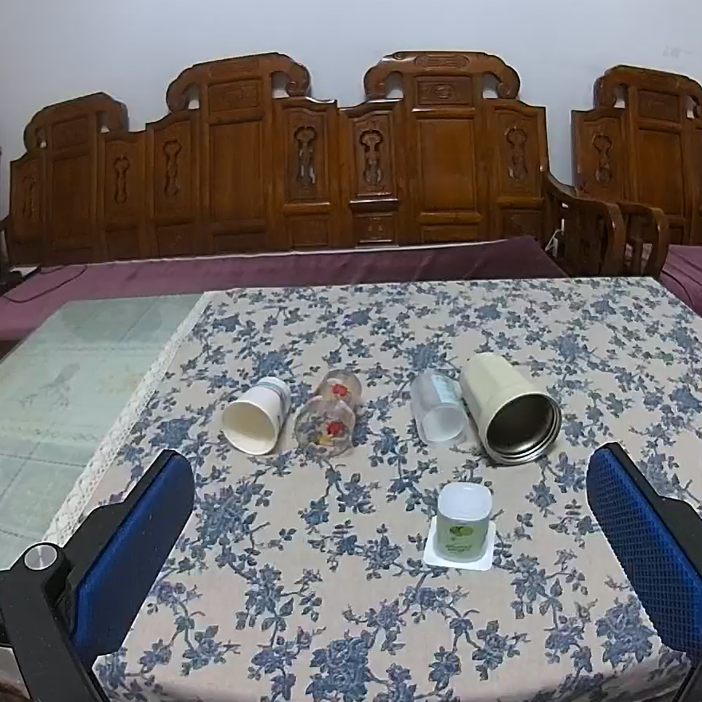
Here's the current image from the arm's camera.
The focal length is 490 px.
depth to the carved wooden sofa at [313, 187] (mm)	1575
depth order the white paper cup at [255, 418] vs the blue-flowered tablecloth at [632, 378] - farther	blue-flowered tablecloth
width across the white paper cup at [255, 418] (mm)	69
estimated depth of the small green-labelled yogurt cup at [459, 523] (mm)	377
